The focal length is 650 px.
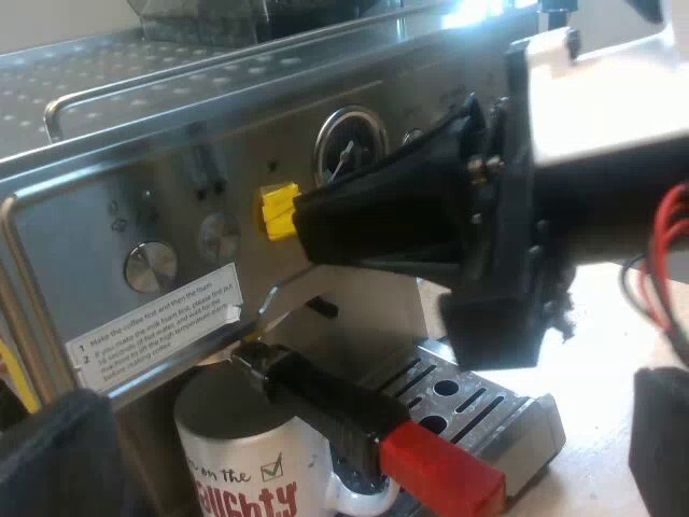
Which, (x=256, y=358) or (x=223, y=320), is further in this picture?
(x=256, y=358)

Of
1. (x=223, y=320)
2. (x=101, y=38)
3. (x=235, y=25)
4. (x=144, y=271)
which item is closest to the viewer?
(x=144, y=271)

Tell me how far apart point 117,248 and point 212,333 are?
0.056 meters

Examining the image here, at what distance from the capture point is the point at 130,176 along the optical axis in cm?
22.0

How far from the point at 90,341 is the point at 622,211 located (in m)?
0.174

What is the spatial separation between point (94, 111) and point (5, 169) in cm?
4.5

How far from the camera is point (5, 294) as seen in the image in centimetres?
20.4

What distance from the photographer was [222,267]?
0.843 feet

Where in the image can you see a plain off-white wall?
(54, 21)

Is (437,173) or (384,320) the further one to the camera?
(384,320)

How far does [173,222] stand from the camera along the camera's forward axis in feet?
0.774

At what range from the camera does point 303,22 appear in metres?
0.332

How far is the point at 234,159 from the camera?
0.249 m

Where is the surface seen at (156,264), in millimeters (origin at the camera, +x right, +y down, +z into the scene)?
(-71, -4, 235)

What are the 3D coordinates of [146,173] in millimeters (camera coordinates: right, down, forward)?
(-70, -35, 224)

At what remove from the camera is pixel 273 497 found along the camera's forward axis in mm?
351

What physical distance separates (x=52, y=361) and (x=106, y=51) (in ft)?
0.844

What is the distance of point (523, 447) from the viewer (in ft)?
1.497
